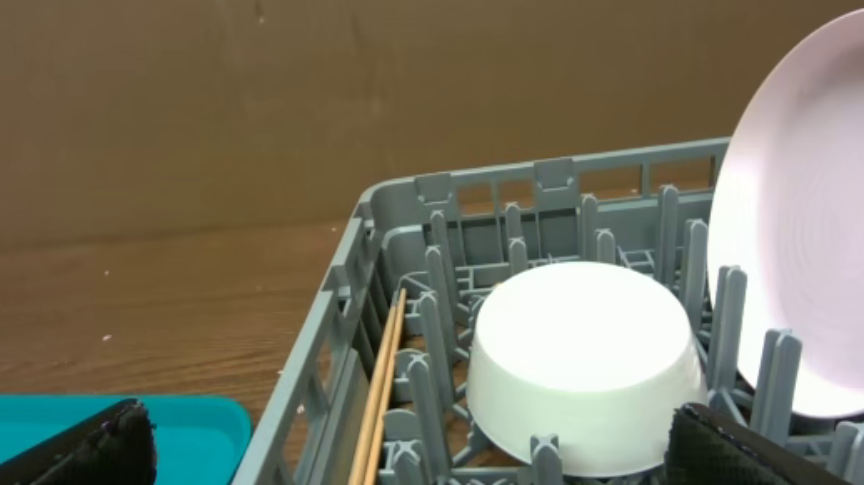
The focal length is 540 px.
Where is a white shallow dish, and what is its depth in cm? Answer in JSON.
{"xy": [831, 212], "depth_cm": 26.1}
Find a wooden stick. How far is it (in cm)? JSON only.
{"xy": [389, 377], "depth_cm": 35.3}
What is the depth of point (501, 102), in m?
0.57
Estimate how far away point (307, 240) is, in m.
0.62
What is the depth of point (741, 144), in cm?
31.2
